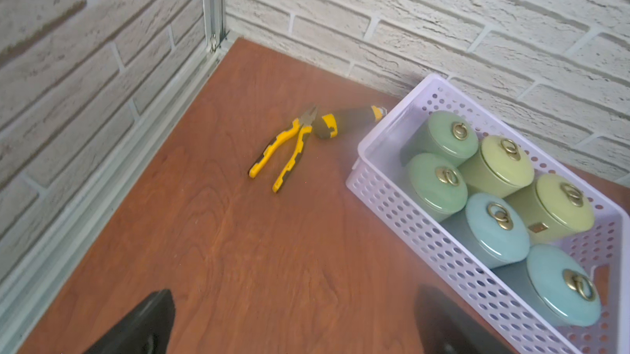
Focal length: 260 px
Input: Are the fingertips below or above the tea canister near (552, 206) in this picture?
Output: below
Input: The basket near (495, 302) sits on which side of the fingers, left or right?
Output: right
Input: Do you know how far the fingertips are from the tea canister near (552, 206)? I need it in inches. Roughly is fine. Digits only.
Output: 17
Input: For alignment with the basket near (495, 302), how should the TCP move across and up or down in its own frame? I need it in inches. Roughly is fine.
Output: right by 9, down by 8
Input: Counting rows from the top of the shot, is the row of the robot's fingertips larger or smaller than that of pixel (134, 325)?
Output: smaller
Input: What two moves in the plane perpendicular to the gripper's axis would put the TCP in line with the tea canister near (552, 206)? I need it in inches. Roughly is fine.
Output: right by 13, down by 5
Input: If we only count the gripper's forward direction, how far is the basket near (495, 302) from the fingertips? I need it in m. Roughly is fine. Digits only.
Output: 0.13
